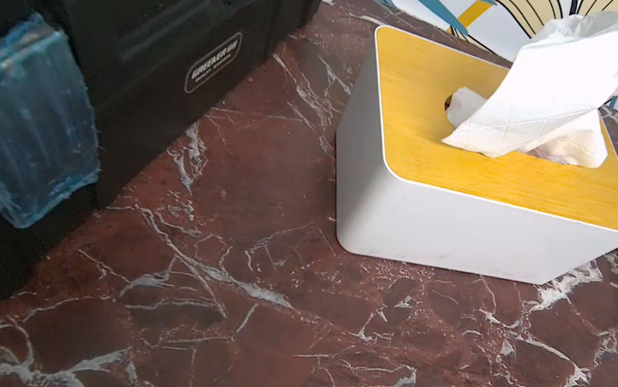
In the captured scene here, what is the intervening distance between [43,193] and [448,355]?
262 mm

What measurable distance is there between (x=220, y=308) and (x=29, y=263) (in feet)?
0.338

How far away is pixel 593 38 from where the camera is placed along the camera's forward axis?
213mm

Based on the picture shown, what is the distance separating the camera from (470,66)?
1.023ft

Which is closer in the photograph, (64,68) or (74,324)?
(64,68)

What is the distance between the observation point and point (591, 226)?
26.6 centimetres

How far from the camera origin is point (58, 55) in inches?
6.50

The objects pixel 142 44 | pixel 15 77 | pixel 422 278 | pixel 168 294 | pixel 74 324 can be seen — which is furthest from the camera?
pixel 422 278

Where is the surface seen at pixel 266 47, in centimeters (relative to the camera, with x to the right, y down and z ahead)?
(-3.3, -11.2, 37.2)

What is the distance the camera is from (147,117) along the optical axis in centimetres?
25.8

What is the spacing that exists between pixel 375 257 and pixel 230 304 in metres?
0.116

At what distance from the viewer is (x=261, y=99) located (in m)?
0.369

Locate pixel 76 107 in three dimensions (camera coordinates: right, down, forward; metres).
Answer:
(-0.092, -0.031, 0.182)

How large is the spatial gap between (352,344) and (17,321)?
0.193 m

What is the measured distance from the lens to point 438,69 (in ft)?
0.984

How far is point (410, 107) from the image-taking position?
0.270 m

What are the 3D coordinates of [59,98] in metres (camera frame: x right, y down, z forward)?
(-0.093, -0.032, 0.173)

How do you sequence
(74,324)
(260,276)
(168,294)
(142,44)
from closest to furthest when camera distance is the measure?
(142,44), (74,324), (168,294), (260,276)

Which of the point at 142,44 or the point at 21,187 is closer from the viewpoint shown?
the point at 21,187

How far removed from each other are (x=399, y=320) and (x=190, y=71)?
0.686 feet

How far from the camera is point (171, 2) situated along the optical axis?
0.722 feet

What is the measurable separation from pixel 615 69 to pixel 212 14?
21.6 cm

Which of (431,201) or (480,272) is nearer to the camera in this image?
(431,201)
